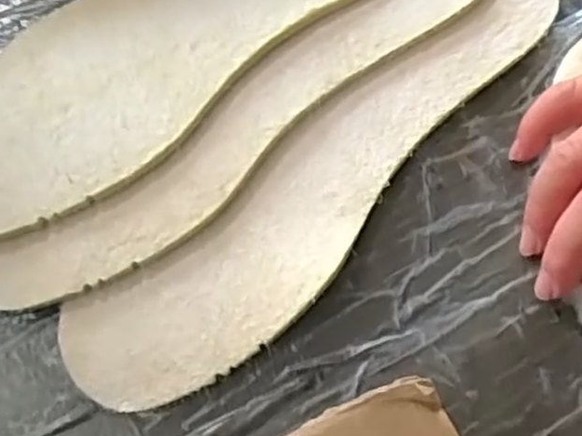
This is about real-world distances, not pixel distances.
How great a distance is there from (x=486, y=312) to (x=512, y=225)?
4.1 centimetres

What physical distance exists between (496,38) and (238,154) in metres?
0.13

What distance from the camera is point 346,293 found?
0.29m

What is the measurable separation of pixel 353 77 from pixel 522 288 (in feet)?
0.39

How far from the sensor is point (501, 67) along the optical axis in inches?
12.39

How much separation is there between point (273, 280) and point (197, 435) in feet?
0.22

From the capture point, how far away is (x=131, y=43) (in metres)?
0.31

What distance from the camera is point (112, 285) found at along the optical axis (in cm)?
28.6

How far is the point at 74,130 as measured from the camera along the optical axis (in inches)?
11.69

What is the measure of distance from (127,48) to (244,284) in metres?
0.12

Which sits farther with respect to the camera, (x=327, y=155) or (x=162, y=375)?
(x=327, y=155)

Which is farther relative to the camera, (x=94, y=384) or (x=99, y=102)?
(x=99, y=102)

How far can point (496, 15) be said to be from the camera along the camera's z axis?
1.062 feet

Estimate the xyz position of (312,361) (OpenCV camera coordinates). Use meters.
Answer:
(0.009, 0.058, 0.285)

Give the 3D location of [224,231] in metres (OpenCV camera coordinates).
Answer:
(-0.028, 0.005, 0.295)

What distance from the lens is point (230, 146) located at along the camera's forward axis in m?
0.30

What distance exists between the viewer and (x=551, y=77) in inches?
12.48

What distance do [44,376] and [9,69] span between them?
5.33 inches

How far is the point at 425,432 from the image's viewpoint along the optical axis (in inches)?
5.85

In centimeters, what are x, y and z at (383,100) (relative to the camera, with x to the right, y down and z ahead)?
(4.2, -5.3, 31.2)
